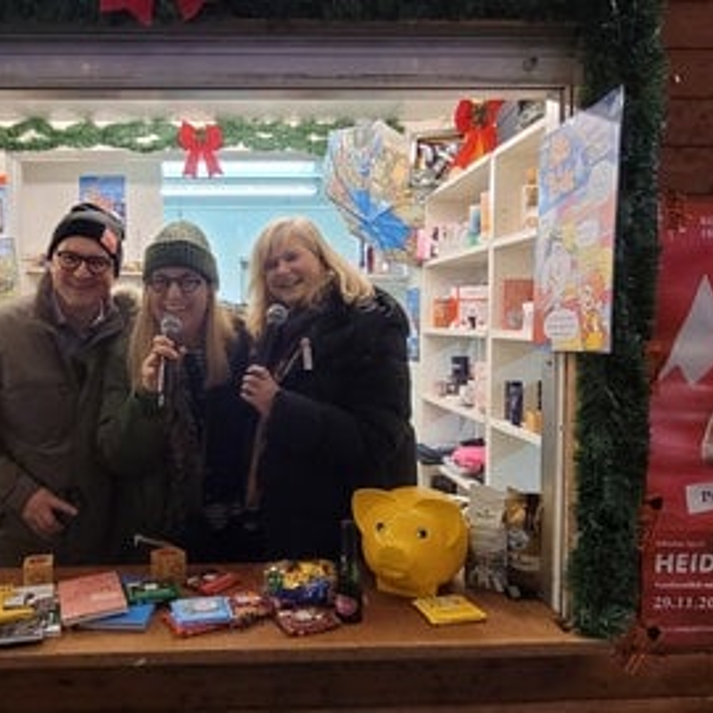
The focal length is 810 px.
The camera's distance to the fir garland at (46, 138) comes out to 239 cm.
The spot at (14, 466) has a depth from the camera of 195 cm.
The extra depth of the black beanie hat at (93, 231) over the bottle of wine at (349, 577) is 39 cm.
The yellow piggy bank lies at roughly 164 cm from the camera.
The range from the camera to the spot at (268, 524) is 193 cm.
